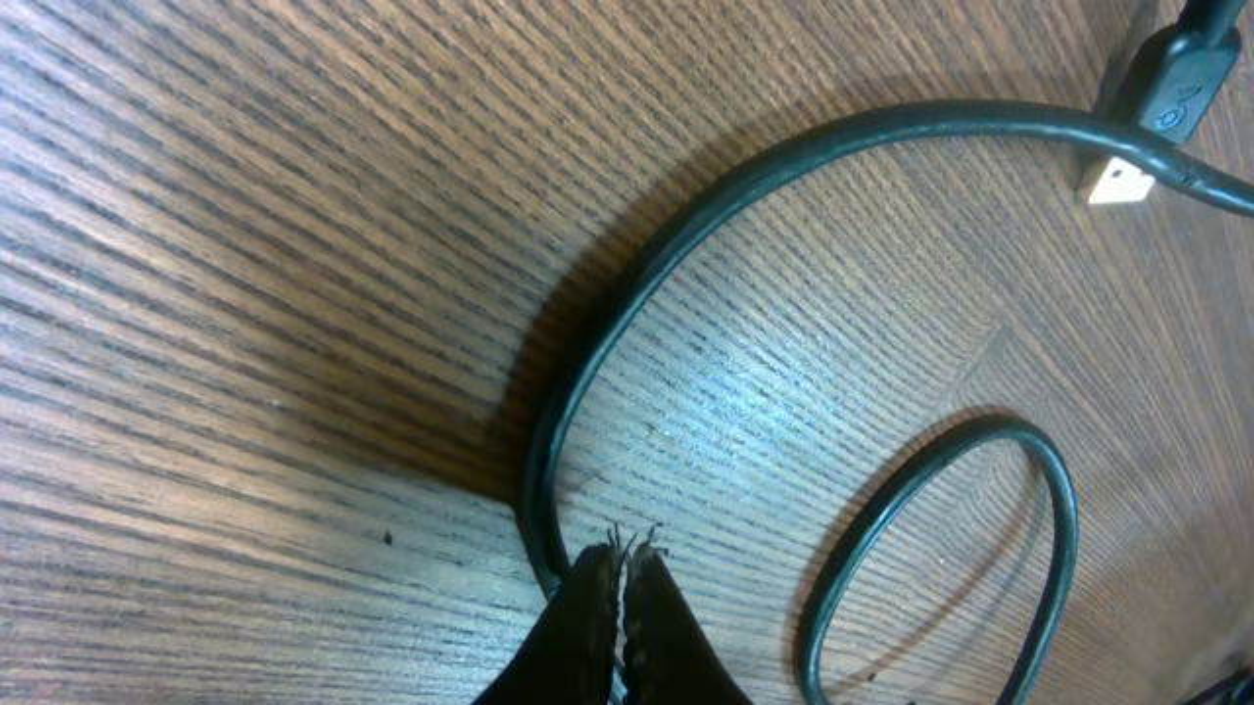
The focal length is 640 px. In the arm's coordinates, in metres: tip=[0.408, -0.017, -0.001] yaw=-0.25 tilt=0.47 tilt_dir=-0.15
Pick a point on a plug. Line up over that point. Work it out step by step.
Plug: pixel (1186, 57)
Where the gripper would land: (587, 527)
Gap right in the image: about 0.113 m
Gap up in the image: about 0.073 m
Image right, in the arm's axes = (cos(yaw), sin(yaw)) = (cos(-0.25), sin(-0.25)) = (0.969, -0.247)
Image up, in the arm's axes = (-sin(yaw), cos(yaw)) = (0.247, 0.969)
Move = gap right * image right + gap up * image up = 0.113 * (0.969, -0.247) + 0.073 * (0.247, 0.969) = (0.128, 0.043) m
New position = tip + move = (0.408, -0.017) + (0.128, 0.043) = (0.536, 0.026) m
Length of the move = sqrt(0.128^2 + 0.043^2) = 0.135 m
Lined up before moving (within 0.02 m)? 0.135 >= 0.02, so no
